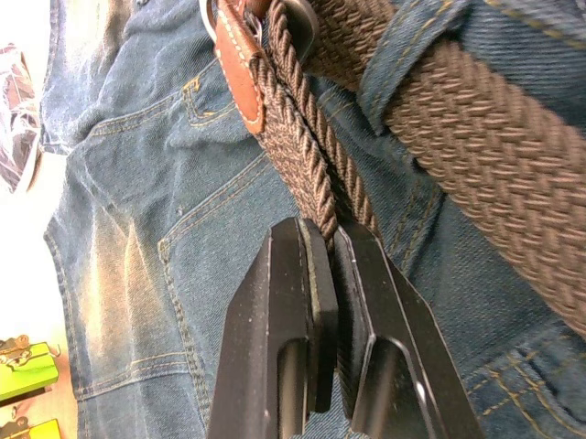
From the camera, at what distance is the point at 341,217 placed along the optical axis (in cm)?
8.3

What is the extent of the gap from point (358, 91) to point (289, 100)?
0.079 feet

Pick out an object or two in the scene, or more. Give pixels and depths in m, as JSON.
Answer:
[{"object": "brown woven strap", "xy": [302, 175], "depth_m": 0.087}, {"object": "silver buckle", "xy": [307, 22], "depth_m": 0.095}]

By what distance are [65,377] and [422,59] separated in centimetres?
39.9

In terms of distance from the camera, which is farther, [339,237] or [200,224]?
[200,224]

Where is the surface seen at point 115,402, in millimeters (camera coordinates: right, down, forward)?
(-139, 146, 283)

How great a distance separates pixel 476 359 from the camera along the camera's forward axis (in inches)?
4.73

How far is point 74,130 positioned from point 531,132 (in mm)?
324

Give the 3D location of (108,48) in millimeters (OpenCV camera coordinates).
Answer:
(-154, -143, 301)

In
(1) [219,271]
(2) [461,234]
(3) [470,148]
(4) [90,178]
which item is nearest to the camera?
(3) [470,148]

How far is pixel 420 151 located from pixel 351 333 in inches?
2.17

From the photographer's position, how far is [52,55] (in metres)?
0.400

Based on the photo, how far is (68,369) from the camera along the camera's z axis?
1.117 feet

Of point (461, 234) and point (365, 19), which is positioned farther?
point (461, 234)

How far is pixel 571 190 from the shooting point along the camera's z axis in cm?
7.2

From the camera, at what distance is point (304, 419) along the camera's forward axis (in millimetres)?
64

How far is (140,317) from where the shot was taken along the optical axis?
26.5 cm

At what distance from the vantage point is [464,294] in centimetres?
12.3
